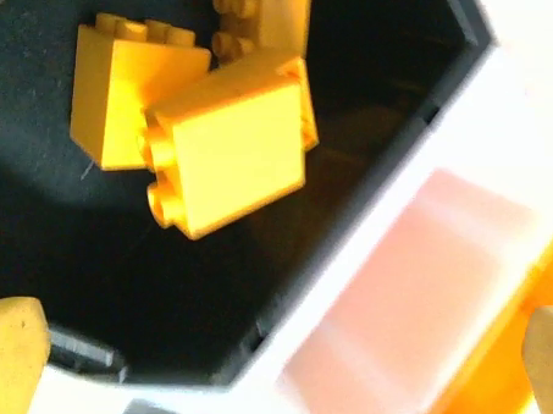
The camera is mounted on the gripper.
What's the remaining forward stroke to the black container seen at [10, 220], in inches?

2.7 inches

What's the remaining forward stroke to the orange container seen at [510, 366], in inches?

5.3 inches

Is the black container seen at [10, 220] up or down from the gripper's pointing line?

down

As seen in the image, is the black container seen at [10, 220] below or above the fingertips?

above

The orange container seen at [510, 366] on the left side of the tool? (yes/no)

no

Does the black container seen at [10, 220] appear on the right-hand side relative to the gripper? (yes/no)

no

